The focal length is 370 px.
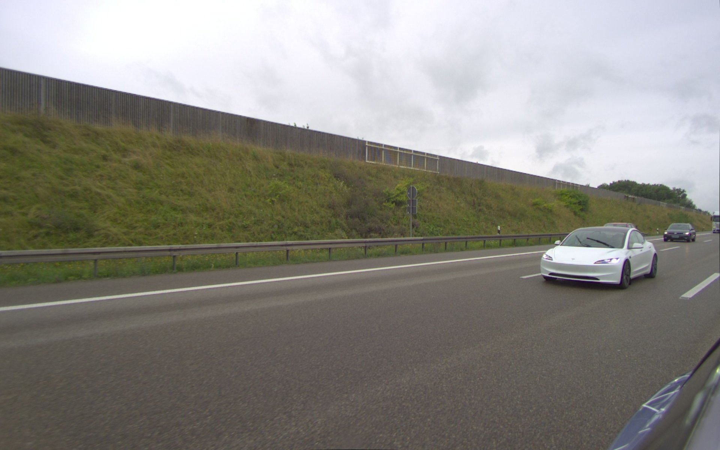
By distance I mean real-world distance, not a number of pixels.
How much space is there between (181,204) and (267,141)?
36.8 ft

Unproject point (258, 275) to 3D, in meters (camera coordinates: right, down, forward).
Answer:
(-2.64, 1.43, 10.21)

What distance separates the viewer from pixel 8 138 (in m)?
15.8

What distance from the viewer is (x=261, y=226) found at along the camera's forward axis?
58.9 feet

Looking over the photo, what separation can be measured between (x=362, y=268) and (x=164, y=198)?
33.8 ft

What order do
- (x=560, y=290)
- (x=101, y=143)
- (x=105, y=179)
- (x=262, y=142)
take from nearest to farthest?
1. (x=560, y=290)
2. (x=105, y=179)
3. (x=101, y=143)
4. (x=262, y=142)

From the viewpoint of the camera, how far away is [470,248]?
2063 cm

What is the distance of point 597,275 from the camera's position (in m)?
8.77

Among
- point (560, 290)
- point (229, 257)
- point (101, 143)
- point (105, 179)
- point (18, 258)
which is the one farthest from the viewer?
point (101, 143)

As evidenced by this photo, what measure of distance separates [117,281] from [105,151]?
37.1 ft

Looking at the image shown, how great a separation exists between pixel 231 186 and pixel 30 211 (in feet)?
27.4

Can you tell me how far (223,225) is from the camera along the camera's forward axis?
1696cm

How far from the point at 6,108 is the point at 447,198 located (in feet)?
94.4

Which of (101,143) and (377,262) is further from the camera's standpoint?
(101,143)

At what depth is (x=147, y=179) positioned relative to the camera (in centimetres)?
1743

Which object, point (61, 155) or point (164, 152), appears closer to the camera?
point (61, 155)

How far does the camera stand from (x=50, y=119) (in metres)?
17.9

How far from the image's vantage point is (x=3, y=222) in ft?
40.3

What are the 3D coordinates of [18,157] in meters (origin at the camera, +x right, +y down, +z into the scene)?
(-13.80, -2.50, 15.27)

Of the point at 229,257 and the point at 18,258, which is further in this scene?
the point at 229,257

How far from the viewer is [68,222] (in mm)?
13167

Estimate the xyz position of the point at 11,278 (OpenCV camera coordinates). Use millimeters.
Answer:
(-8548, 1389, 9271)

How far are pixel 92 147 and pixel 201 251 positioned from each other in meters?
10.3
